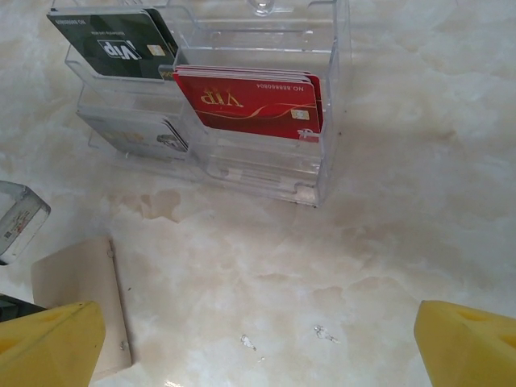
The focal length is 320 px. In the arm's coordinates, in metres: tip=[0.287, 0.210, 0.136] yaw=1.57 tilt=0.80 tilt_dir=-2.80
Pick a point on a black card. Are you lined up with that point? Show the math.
Black card: pixel (114, 36)
Spot straight below the gripper: (321, 303)
Offset right in the image ≈ -0.114 m
Offset up in the image ≈ 0.171 m
Image right, in the arm's axes = (cos(yaw), sin(yaw)) = (cos(1.57), sin(1.57)) = (0.001, 1.000)
Image up, in the arm's axes = (-sin(yaw), cos(yaw)) = (-1.000, 0.001)
Move = offset right × image right + offset up × image up = -0.114 × (0.001, 1.000) + 0.171 × (-1.000, 0.001) = (-0.171, -0.114) m
Goal = tip + move = (0.287, 0.210) + (-0.171, -0.114) = (0.116, 0.096) m
Distance to move = √((-0.171)² + (-0.114)²) = 0.206 m
Lined up (within 0.02 m)? 0.206 ≥ 0.02, so no
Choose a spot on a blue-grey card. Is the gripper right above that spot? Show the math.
Blue-grey card: pixel (133, 133)
Spot straight below the gripper: (321, 303)
Offset right in the image ≈ -0.129 m
Offset up in the image ≈ 0.125 m
Image right, in the arm's axes = (cos(yaw), sin(yaw)) = (cos(1.57), sin(1.57)) = (0.001, 1.000)
Image up, in the arm's axes = (-sin(yaw), cos(yaw)) = (-1.000, 0.001)
Move = offset right × image right + offset up × image up = -0.129 × (0.001, 1.000) + 0.125 × (-1.000, 0.001) = (-0.125, -0.129) m
Goal = tip + move = (0.287, 0.210) + (-0.125, -0.129) = (0.162, 0.081) m
Distance to move = √((-0.125)² + (-0.129)²) = 0.180 m
Lined up (within 0.02 m)? 0.180 ≥ 0.02, so no
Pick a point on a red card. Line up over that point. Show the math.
Red card: pixel (251, 100)
Spot straight below the gripper: (321, 303)
Offset right in the image ≈ -0.026 m
Offset up in the image ≈ 0.118 m
Image right, in the arm's axes = (cos(yaw), sin(yaw)) = (cos(1.57), sin(1.57)) = (0.001, 1.000)
Image up, in the arm's axes = (-sin(yaw), cos(yaw)) = (-1.000, 0.001)
Move = offset right × image right + offset up × image up = -0.026 × (0.001, 1.000) + 0.118 × (-1.000, 0.001) = (-0.118, -0.026) m
Goal = tip + move = (0.287, 0.210) + (-0.118, -0.026) = (0.169, 0.184) m
Distance to move = √((-0.118)² + (-0.026)²) = 0.121 m
Already lined up (within 0.02 m)? 0.121 ≥ 0.02, so no
